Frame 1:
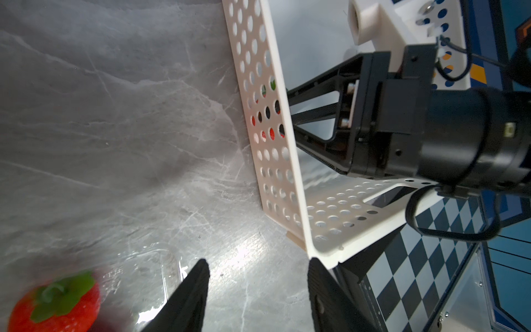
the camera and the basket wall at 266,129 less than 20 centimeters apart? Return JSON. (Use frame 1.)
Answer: {"result": true}
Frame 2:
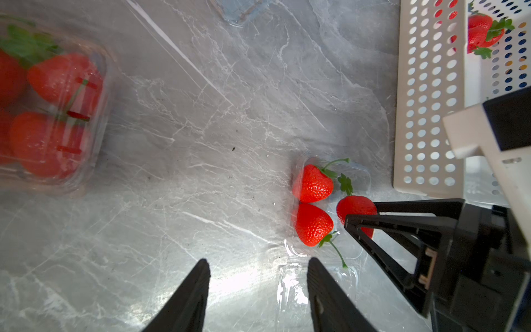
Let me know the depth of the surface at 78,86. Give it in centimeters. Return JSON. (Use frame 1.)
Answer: {"result_cm": 13.2}
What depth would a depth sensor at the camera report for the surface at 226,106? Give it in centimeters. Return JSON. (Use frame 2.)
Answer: {"result_cm": 19.9}
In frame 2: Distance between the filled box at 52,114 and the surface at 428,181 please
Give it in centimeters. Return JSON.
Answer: {"result_cm": 37.0}
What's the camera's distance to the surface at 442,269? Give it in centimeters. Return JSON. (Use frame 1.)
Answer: {"result_cm": 27.5}
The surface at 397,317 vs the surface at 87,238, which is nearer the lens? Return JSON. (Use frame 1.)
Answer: {"result": "surface at 87,238"}
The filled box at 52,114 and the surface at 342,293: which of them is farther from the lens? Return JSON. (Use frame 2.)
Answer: {"result": "filled box at 52,114"}
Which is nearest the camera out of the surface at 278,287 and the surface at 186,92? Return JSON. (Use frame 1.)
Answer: {"result": "surface at 186,92"}
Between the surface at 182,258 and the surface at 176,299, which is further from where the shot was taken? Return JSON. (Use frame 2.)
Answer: {"result": "surface at 182,258"}
